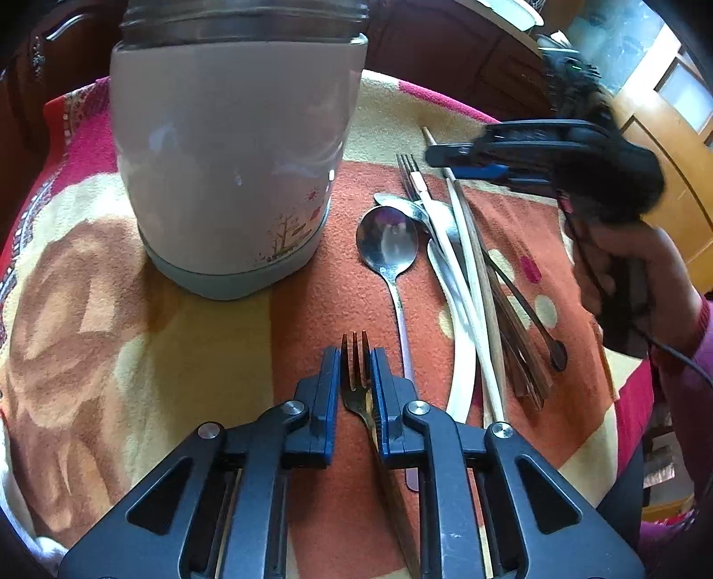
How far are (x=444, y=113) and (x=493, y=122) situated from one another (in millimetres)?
77

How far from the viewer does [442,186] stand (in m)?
0.218

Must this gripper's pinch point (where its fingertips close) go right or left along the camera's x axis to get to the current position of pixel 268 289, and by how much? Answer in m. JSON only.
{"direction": "left", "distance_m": 0.042}

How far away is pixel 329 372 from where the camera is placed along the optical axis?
0.102m

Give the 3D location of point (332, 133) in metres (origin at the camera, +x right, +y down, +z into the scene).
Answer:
(-0.007, -0.053, 0.081)

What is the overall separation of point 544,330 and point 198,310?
8.94 inches

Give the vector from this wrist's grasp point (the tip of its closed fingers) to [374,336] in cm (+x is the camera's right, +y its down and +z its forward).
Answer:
(1.1, -1.2, 0.9)

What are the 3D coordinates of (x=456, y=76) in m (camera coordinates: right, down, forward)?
(0.354, -0.730, 0.675)

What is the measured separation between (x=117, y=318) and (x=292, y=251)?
98 millimetres

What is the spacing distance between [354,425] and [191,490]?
0.083 metres

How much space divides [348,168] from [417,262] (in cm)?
8.8

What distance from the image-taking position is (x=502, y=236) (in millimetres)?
220

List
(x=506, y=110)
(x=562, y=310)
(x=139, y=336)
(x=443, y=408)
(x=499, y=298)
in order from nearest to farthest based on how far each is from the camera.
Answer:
(x=139, y=336) < (x=443, y=408) < (x=499, y=298) < (x=562, y=310) < (x=506, y=110)

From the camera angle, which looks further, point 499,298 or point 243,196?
point 499,298

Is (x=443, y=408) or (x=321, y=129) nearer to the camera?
(x=321, y=129)

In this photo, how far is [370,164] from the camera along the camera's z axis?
19.9cm

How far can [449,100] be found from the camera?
219 mm

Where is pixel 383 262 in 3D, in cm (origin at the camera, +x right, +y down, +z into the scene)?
(1.8, -1.7, 15.9)

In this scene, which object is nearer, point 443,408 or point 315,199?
point 315,199

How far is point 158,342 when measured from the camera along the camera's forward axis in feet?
0.336

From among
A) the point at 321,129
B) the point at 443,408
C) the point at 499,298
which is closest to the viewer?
the point at 321,129

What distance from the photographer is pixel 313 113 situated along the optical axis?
0.066 metres

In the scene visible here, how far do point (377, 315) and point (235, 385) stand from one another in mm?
80

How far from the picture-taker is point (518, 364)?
14.9 cm

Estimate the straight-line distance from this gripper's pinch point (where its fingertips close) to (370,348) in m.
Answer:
0.012

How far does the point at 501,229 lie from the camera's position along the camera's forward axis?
0.224 metres

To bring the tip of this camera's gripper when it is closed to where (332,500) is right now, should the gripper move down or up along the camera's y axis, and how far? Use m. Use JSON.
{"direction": "down", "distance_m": 0.058}
